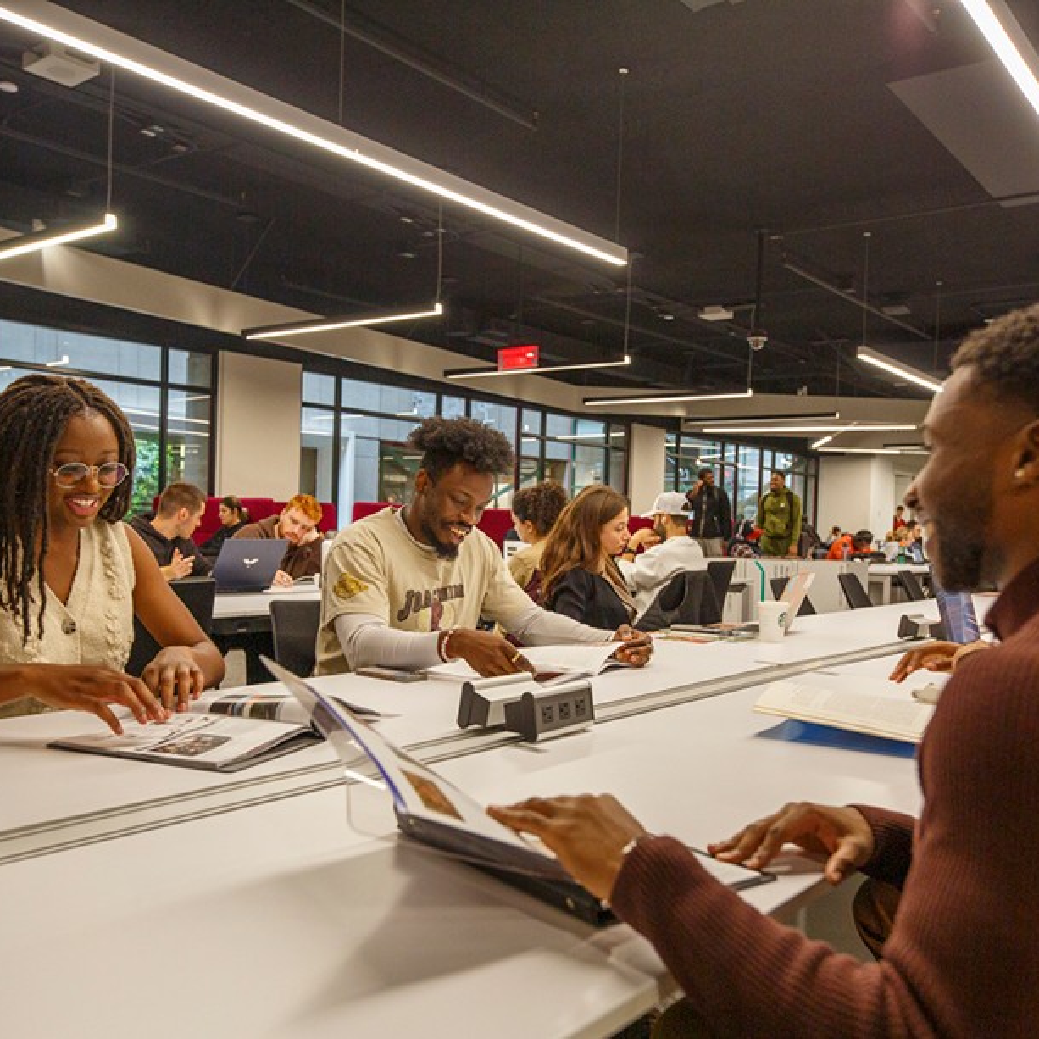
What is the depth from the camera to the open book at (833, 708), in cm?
175.3
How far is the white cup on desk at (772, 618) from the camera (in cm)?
312.3
